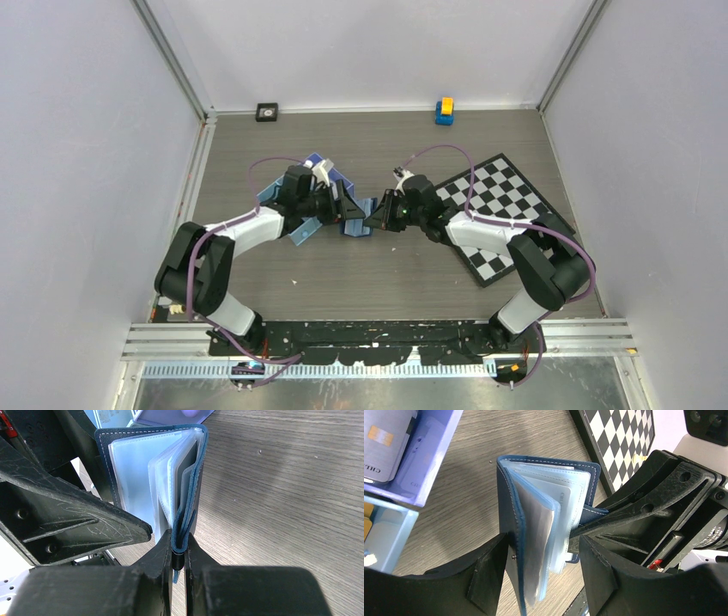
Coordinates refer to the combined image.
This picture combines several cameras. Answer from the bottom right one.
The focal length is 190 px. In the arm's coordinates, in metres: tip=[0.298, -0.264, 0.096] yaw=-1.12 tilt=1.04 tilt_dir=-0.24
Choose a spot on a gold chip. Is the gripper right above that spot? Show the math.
Gold chip: pixel (381, 442)
Spot straight below the gripper: (487, 522)
Gap right in the picture ≈ -0.085 m
Gap up in the picture ≈ 0.067 m
Picture right, in the arm's axes = (cos(yaw), sin(yaw)) = (cos(-1.12), sin(-1.12)) = (0.436, -0.900)
Picture up, in the arm's axes = (-sin(yaw), cos(yaw)) = (0.900, 0.436)
Move = gap right × picture right + gap up × picture up = -0.085 × (0.436, -0.900) + 0.067 × (0.900, 0.436) = (0.023, 0.106) m
Target = tip + move = (0.298, -0.264) + (0.023, 0.106) = (0.321, -0.158) m
Distance to move = √(0.023² + 0.106²) = 0.108 m
Lined up (within 0.02 m)? 0.108 ≥ 0.02, so no
